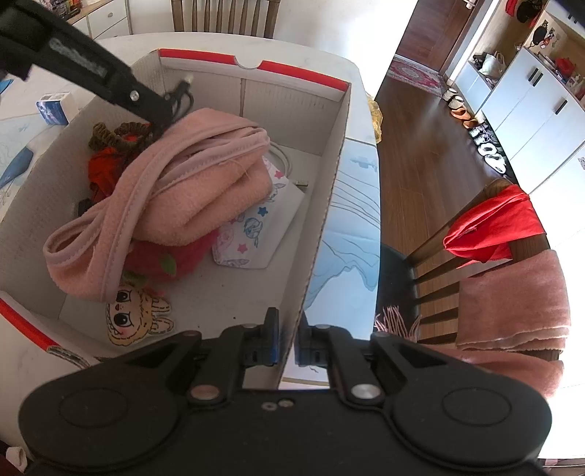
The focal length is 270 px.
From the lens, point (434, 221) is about 127.3 centimetres away.
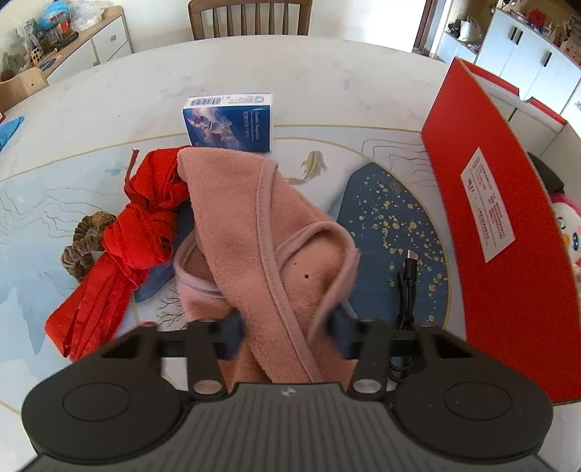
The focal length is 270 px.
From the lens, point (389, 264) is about 19.3 centimetres away.
